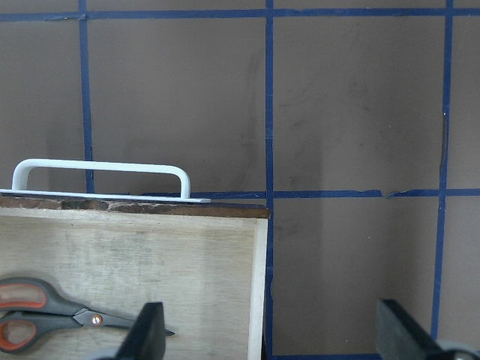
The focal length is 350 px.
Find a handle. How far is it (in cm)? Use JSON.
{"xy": [27, 294], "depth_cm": 34.3}
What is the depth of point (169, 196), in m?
0.48
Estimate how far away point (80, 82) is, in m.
0.46
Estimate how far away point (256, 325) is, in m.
0.35
